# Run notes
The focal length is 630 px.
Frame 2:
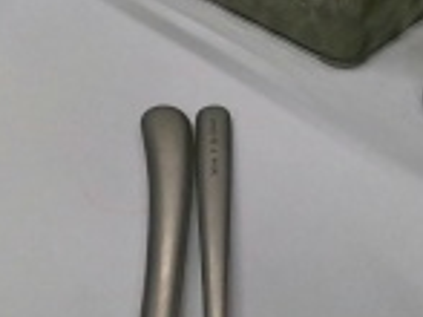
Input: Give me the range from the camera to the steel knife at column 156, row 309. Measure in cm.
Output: 17.5
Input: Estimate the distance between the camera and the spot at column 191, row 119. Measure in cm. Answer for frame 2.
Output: 23.8
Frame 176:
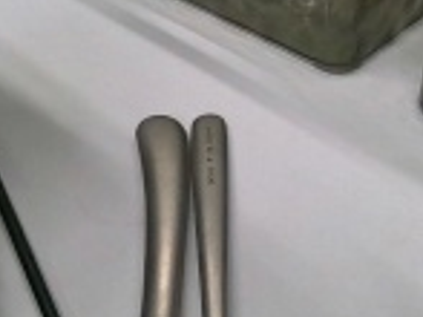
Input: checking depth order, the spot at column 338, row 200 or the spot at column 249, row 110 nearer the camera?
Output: spot at column 338, row 200
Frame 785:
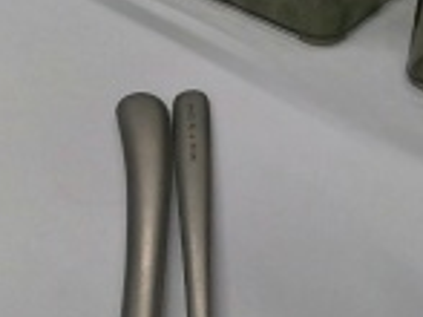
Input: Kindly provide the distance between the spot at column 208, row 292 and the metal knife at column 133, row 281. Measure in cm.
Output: 2.1
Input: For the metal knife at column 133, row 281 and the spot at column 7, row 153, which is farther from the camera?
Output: spot at column 7, row 153
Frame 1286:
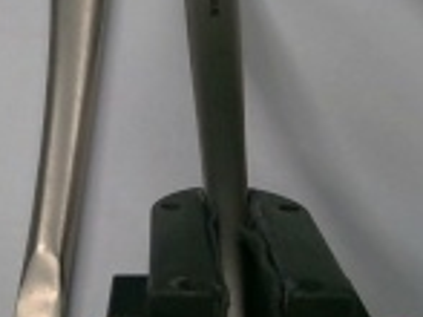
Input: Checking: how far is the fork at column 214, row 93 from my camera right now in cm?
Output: 14.2
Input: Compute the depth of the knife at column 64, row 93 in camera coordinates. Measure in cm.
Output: 15.9
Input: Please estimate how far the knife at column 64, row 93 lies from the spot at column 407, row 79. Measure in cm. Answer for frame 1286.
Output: 8.5
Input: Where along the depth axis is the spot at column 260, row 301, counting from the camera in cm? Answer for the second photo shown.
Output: 18.0
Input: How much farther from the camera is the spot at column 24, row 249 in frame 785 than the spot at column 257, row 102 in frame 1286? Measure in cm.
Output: 2.9
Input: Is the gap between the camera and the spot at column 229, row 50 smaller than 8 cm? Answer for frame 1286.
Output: Nope.
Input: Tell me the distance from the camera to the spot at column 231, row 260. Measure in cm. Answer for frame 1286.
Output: 10.1
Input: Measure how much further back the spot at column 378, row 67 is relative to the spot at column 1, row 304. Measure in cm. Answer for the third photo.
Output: 6.1
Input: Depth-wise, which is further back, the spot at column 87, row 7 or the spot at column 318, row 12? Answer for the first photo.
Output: spot at column 87, row 7
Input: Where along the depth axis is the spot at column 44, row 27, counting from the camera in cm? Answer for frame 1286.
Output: 16.6
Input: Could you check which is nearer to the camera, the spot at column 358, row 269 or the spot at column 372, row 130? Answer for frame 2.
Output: spot at column 358, row 269
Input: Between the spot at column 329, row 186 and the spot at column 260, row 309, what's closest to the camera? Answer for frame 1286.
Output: spot at column 260, row 309
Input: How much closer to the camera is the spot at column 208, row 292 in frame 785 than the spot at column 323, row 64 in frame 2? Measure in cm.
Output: 8.8
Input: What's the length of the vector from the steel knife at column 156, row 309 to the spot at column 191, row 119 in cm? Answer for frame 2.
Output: 8.6
